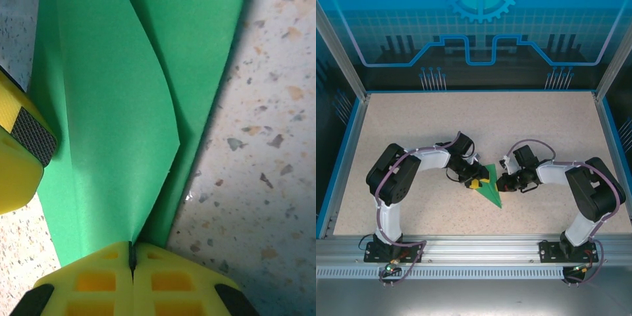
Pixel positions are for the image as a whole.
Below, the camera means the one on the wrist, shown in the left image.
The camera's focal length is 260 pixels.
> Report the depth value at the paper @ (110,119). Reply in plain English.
It's roughly 0.087 m from the lens.
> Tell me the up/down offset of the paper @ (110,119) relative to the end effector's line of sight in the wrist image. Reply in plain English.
Estimate: 0.046 m up.
